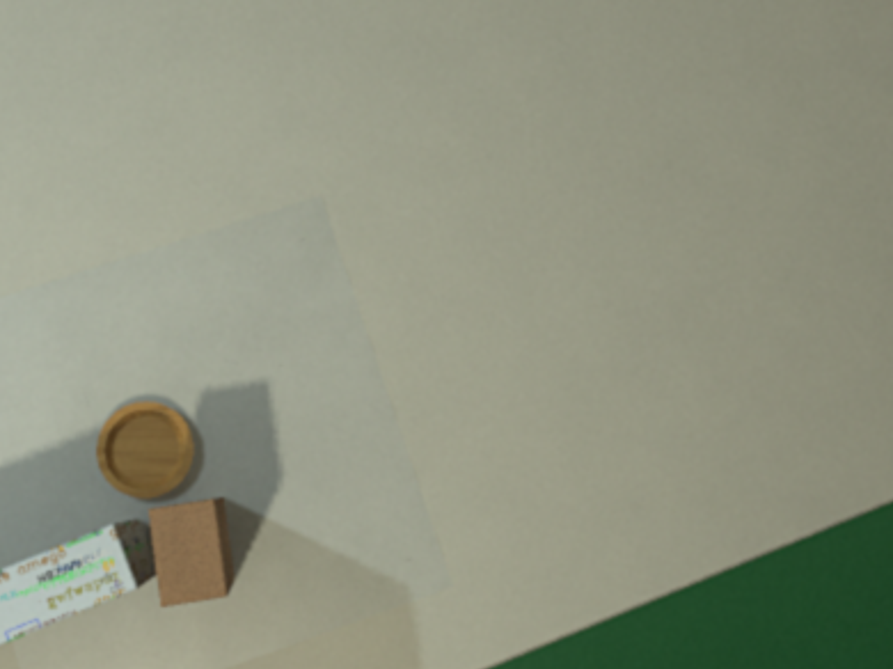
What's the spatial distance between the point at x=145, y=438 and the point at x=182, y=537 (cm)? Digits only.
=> 14.4
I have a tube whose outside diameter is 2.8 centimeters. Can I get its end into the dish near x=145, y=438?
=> Yes.
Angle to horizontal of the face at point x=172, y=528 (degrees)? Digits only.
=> 0
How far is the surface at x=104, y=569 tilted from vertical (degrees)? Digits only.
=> 90
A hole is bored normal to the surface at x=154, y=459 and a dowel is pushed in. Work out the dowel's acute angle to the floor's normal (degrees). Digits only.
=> 0
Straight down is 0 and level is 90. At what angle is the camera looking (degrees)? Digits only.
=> 9
